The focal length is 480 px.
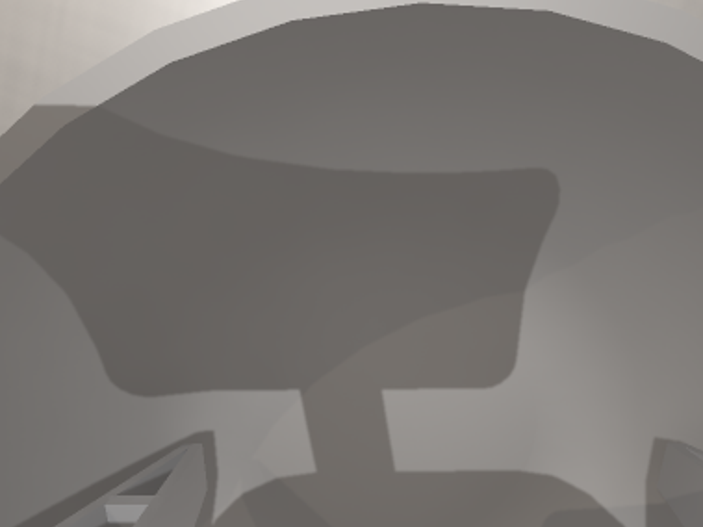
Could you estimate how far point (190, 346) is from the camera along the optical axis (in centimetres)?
8.8

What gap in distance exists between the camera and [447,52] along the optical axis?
54mm

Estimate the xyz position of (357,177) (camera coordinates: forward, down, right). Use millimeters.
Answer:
(75, -13, 1)

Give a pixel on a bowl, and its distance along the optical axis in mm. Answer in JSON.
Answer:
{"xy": [383, 316], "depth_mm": 91}

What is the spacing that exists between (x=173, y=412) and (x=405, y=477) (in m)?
0.050

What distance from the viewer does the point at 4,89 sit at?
8.5 centimetres

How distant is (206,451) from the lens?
0.097 meters

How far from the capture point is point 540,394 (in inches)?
3.76

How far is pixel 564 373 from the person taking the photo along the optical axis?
94mm

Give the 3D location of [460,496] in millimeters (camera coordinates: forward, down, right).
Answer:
(101, 51, 24)

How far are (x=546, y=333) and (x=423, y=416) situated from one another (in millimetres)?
30

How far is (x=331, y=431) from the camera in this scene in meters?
0.097

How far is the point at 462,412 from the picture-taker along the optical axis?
0.316 feet

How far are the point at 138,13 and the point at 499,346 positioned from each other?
0.087 meters
